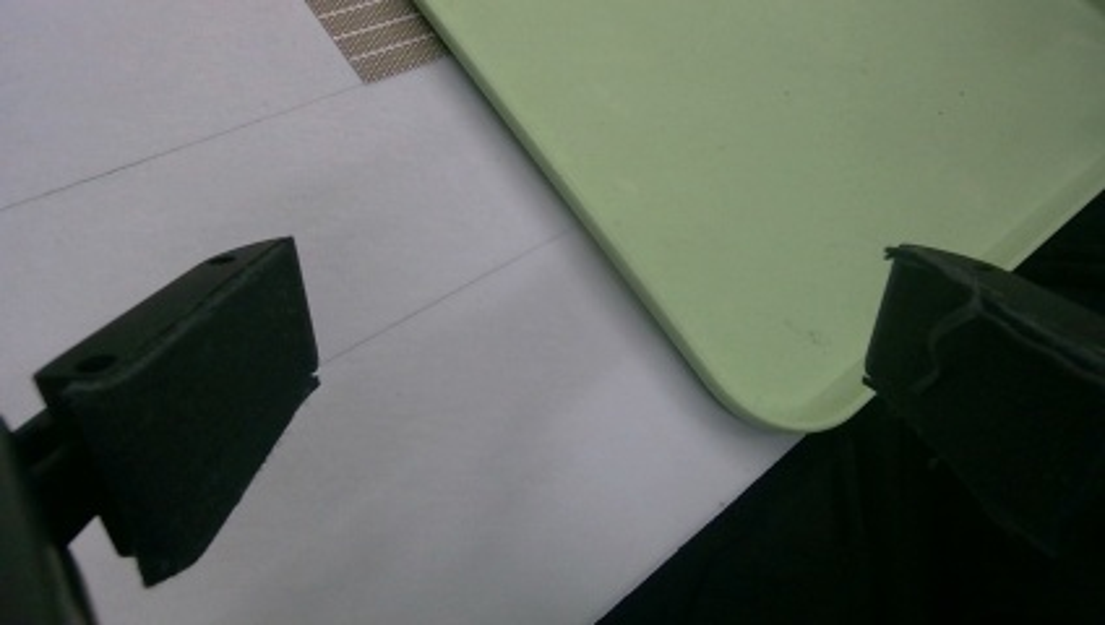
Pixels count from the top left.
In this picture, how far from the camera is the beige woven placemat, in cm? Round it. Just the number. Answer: 23
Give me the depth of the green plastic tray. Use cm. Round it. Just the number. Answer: 23
